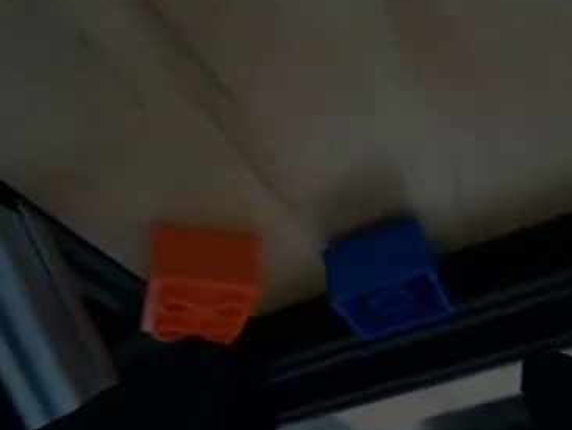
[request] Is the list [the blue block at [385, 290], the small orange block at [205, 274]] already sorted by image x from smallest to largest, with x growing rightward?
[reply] no
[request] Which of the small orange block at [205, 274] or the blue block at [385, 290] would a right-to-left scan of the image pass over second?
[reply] the small orange block
